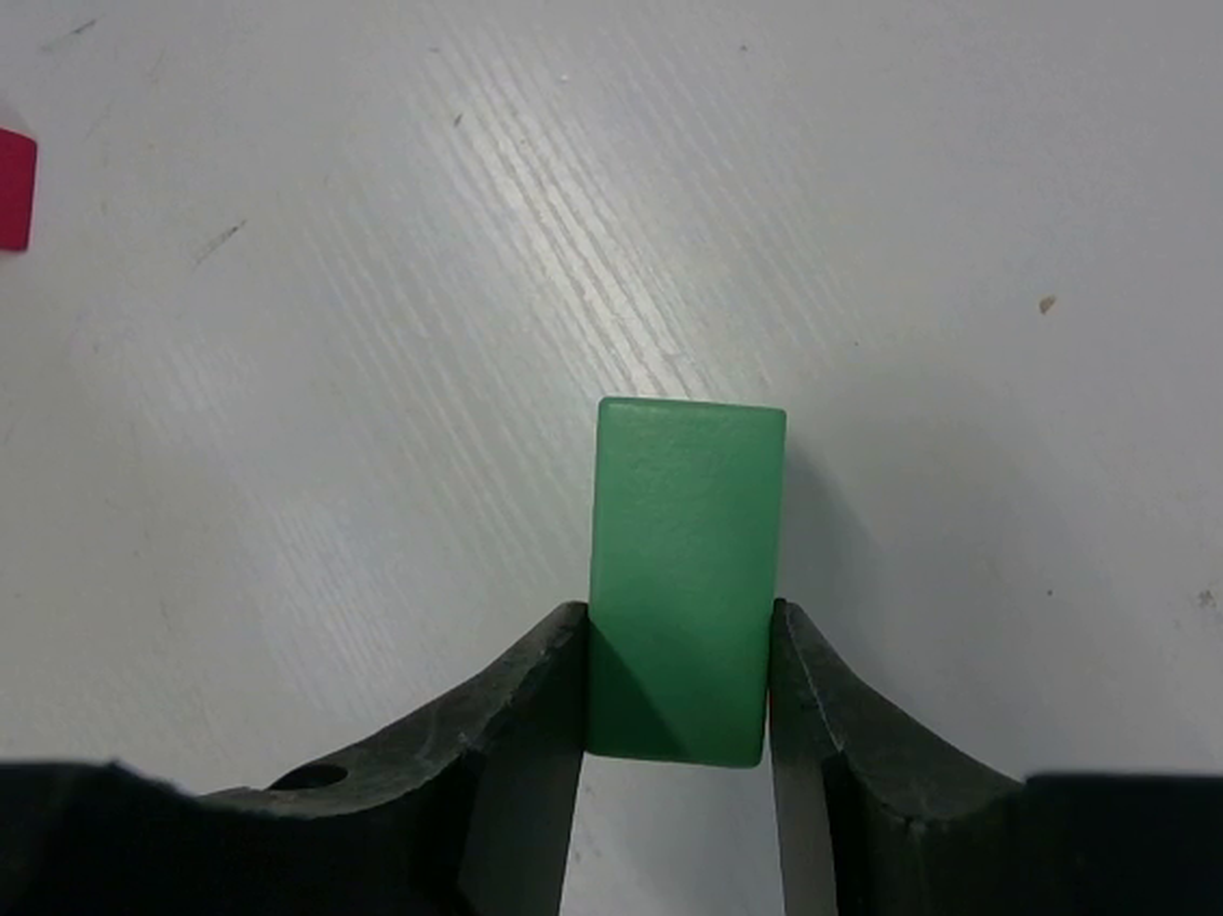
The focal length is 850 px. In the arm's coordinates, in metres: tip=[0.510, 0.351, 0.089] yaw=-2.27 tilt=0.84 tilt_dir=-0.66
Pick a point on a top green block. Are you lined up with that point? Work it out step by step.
Top green block: at (688, 474)
Where the gripper would land if lowered straight down: (677, 621)
Error right in the image ~ 0.002 m
Error up in the image ~ 0.025 m
Image right, in the arm's axes = (cos(yaw), sin(yaw)) = (cos(-2.27), sin(-2.27)) = (-0.644, -0.765)
Image up, in the arm's axes = (-sin(yaw), cos(yaw)) = (0.765, -0.644)
Move = error right * image right + error up * image up = 0.002 * (-0.644, -0.765) + 0.025 * (0.765, -0.644) = (0.018, -0.018) m
Target = tip + move = (0.510, 0.351) + (0.018, -0.018) = (0.528, 0.333) m
Length of the move = sqrt(0.018**2 + (-0.018)**2) = 0.025 m
Lined up (within 0.02 m)? 0.025 >= 0.02, so no
